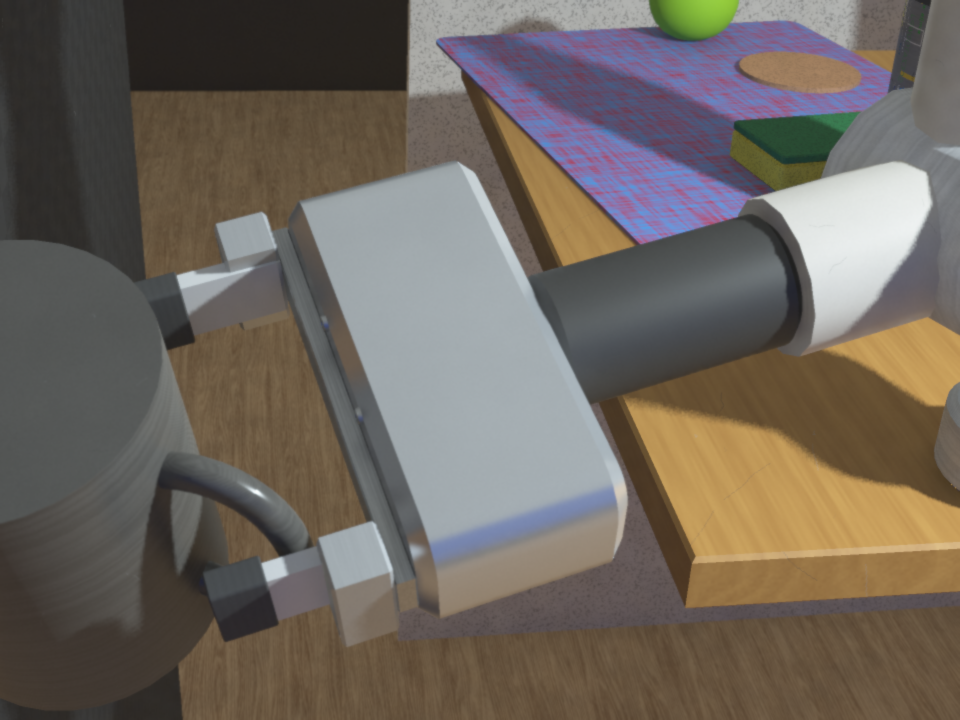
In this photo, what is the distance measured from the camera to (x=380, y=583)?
34.6 cm

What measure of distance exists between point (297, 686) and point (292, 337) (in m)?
0.981

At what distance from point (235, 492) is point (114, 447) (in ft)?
0.113

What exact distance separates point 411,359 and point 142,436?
0.263 ft

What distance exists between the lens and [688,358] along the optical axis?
1.312ft

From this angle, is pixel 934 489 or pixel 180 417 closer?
pixel 180 417

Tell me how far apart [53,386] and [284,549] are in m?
0.073

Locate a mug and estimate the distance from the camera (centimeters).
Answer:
(102, 488), 32.3 centimeters

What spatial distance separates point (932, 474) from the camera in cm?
61.9

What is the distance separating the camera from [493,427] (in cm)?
36.2

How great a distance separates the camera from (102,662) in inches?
14.84

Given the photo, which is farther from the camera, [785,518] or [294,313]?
[785,518]

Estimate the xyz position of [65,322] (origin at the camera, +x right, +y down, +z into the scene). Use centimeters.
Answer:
(-10.5, -1.0, 34.5)

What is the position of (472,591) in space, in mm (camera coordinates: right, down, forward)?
(-2, 61, 361)

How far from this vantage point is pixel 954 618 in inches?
79.04

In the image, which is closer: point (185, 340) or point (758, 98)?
point (185, 340)

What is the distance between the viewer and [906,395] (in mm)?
681

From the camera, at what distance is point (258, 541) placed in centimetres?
209.4
